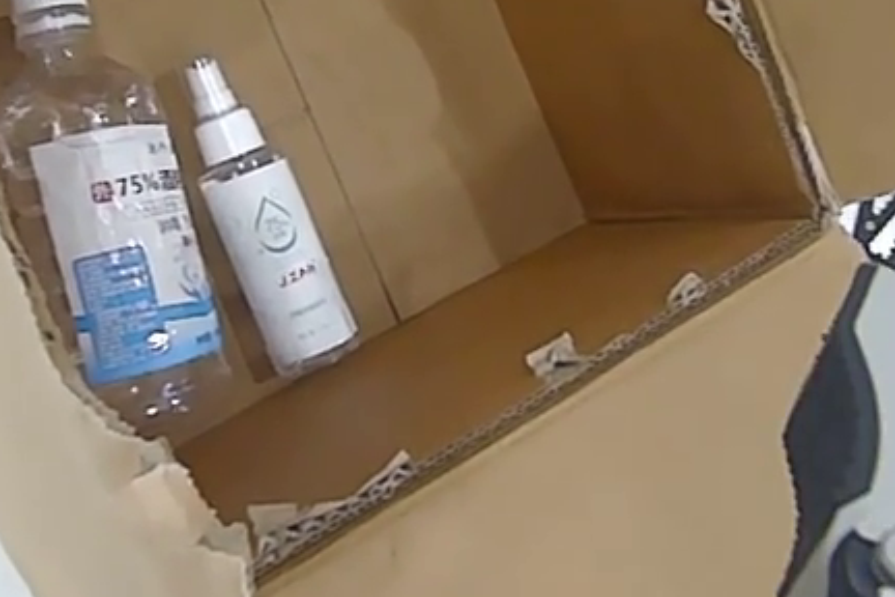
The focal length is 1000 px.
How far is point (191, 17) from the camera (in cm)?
44.6
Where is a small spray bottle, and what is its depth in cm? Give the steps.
Position in the image: (249, 191)
Edge pixels: (193, 61), (325, 363)
Apparent size = sqrt((325 - 193)^2 + (363 - 61)^2) = 330 px
Real size: about 14.1 cm
Depth = focal length * real size / apparent size = 1000 * 14.1 / 330 = 42.7 cm
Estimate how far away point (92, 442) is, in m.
0.172
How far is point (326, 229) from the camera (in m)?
0.463
